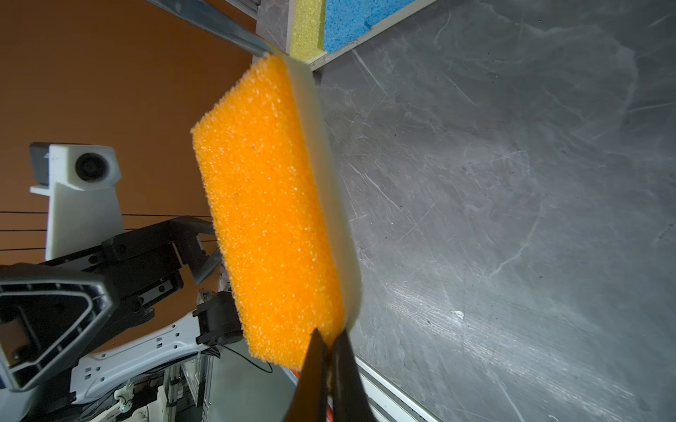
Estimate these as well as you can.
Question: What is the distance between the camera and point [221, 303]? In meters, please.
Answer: 0.47 meters

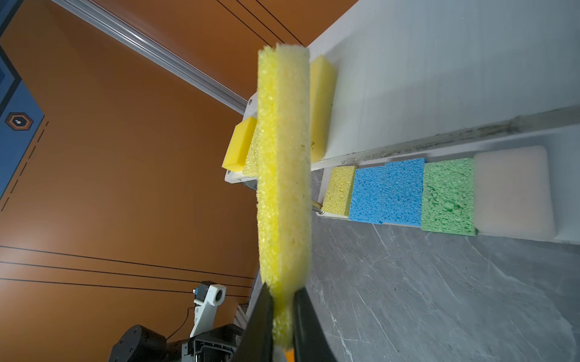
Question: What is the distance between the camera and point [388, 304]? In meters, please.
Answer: 0.42 meters

